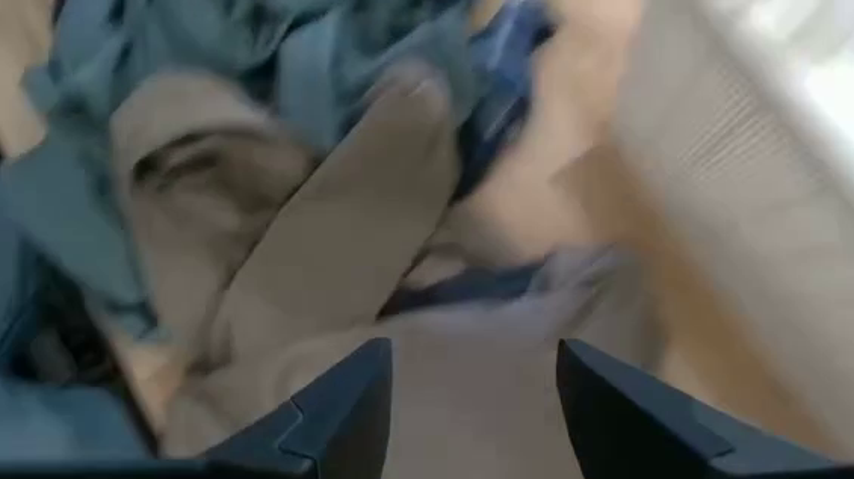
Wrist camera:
Picture the gripper moving 30 cm forward the way it points: would its fingertips end up past the cloth @ x=253, y=244? yes
quick check: the grey-blue garment @ x=307, y=50 to the left of gripper? yes
In this photo, which way must the grey-blue garment @ x=307, y=50 travel vertically to reach the cloth @ x=253, y=244: up or down? down
right or left: which way should the cloth @ x=253, y=244 be moved, in this photo, to come into line with the gripper? right
